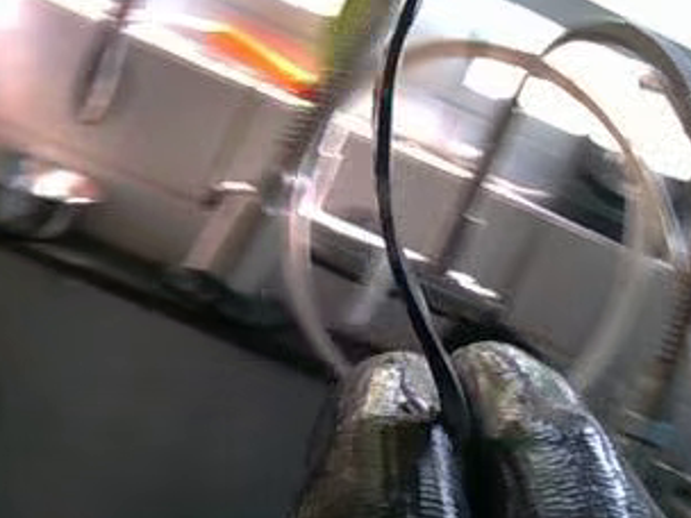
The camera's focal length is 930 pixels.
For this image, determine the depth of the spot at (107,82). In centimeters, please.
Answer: Approximately 57.7 centimeters.
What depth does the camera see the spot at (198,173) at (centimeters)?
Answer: Approximately 59.1 centimeters.
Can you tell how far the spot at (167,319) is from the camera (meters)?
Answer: Approximately 0.538 meters.
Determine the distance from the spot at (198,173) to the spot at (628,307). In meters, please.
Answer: Approximately 0.294 meters.
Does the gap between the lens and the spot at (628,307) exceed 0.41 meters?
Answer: Yes.
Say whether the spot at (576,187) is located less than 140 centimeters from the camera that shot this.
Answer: Yes.
